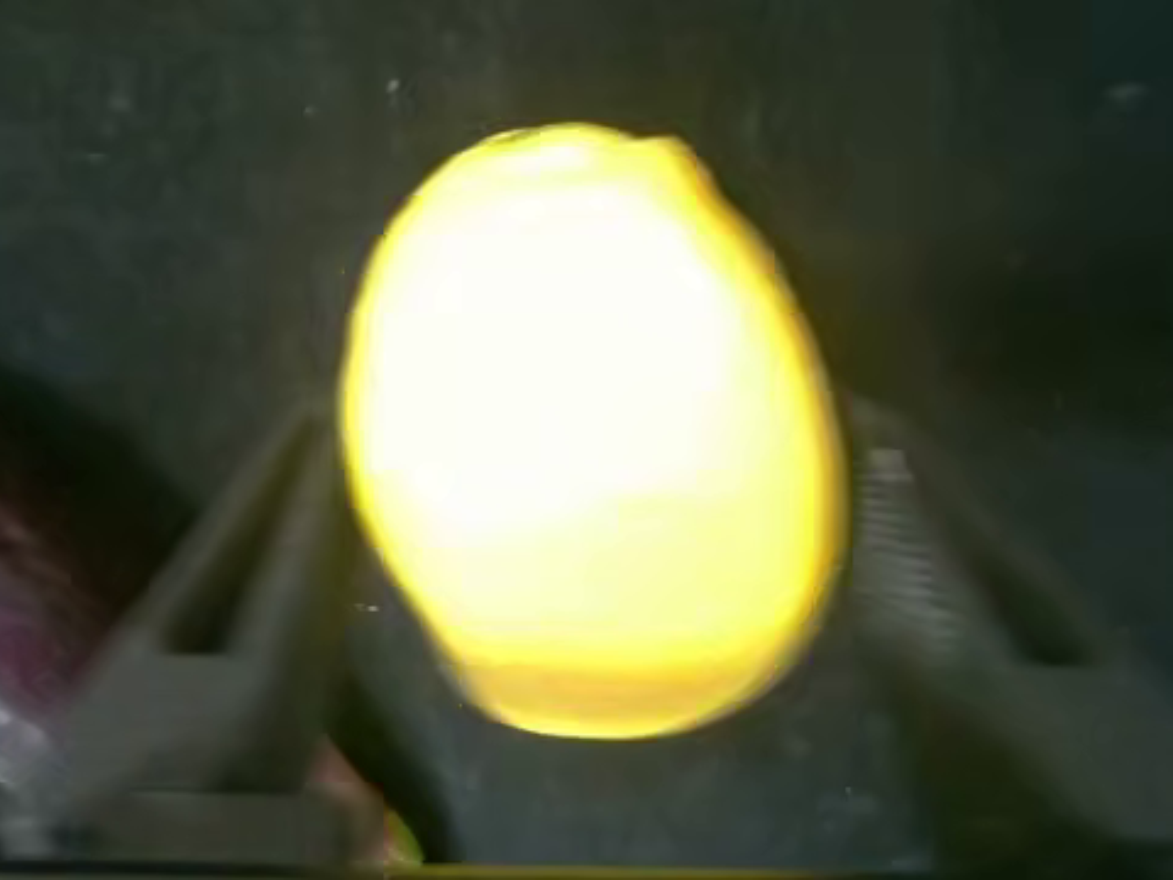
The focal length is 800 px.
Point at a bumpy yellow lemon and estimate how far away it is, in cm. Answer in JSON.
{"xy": [585, 411], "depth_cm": 8.2}
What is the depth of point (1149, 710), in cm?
7.0
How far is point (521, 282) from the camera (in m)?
0.082
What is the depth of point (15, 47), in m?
0.117
